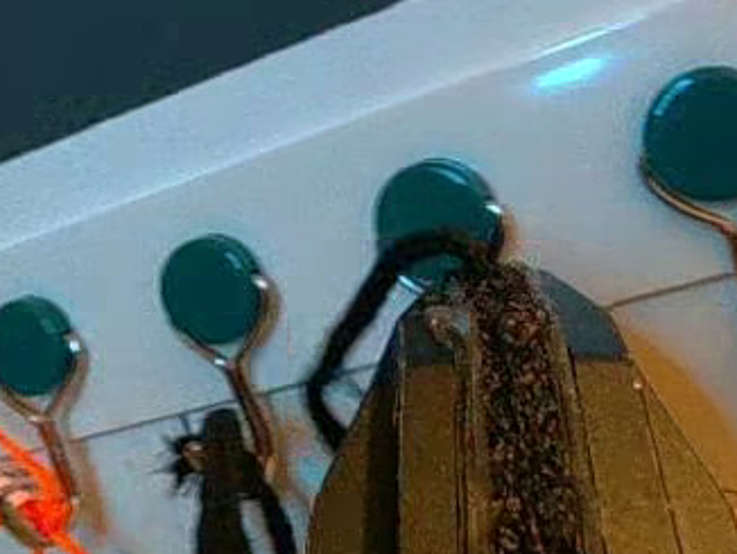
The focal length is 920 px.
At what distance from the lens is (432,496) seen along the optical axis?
75mm

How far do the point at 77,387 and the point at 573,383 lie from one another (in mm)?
116

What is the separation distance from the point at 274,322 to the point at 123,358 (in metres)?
0.032

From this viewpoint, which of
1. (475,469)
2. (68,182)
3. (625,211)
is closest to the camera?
(475,469)

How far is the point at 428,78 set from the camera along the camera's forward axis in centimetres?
13.8

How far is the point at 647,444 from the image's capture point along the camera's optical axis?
0.079 m

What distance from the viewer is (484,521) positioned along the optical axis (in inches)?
2.87

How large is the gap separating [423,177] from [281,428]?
51 mm

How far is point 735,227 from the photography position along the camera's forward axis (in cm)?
12.1

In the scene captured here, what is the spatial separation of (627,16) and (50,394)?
121 millimetres

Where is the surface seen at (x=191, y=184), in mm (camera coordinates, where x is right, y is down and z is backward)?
(-30, -16, -157)

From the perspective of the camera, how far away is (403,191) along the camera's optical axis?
138 mm

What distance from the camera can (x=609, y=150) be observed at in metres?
0.128

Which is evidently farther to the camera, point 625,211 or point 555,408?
point 625,211

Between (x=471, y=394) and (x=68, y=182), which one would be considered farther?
(x=68, y=182)

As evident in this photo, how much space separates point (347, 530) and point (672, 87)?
76 mm

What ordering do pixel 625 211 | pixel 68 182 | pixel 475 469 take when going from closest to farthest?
pixel 475 469 < pixel 625 211 < pixel 68 182

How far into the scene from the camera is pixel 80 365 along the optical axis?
17.3 centimetres

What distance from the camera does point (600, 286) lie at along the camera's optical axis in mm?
132

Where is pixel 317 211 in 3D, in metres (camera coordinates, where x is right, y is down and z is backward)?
(-0.008, -0.011, -0.148)

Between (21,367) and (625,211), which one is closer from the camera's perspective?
(625,211)

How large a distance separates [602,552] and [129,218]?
0.114 m

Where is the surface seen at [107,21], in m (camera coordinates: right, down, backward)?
(-0.046, -0.045, -0.160)
